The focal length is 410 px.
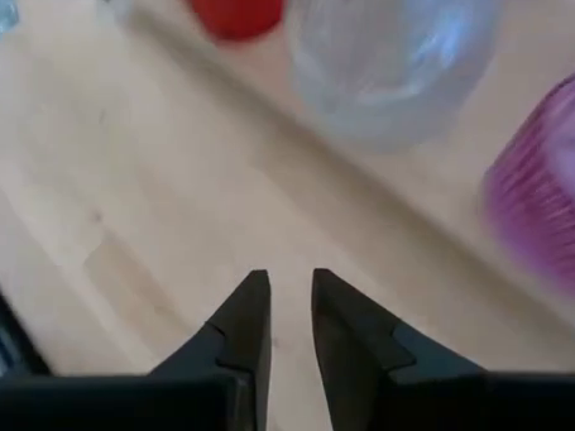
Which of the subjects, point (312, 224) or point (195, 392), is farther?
point (312, 224)

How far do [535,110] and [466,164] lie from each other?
0.113ft

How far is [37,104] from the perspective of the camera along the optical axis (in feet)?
1.008

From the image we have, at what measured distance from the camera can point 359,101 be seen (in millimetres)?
198

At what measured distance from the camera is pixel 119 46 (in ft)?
0.971

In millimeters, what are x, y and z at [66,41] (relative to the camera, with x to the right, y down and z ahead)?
(-176, -139, 312)

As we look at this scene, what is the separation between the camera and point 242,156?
0.254 m

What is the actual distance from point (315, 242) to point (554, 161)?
115mm

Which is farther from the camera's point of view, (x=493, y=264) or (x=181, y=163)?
(x=181, y=163)

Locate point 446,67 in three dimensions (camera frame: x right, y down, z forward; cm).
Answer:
(7.2, -6.7, 19.2)

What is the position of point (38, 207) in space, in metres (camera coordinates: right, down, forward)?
(-0.184, -0.006, 0.288)

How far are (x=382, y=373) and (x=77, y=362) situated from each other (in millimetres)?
254

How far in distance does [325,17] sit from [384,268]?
134mm

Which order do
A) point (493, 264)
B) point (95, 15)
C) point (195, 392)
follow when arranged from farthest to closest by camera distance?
point (95, 15)
point (493, 264)
point (195, 392)

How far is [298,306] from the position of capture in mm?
228

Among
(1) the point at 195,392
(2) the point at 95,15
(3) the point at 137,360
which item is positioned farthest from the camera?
(2) the point at 95,15

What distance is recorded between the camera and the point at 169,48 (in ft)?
0.928

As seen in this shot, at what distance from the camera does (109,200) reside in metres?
0.273

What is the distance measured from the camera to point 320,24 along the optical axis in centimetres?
21.3

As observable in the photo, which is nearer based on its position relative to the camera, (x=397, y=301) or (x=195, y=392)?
(x=195, y=392)

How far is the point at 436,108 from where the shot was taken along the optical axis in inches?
7.44

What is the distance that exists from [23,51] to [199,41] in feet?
0.631

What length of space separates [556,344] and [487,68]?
0.130 m
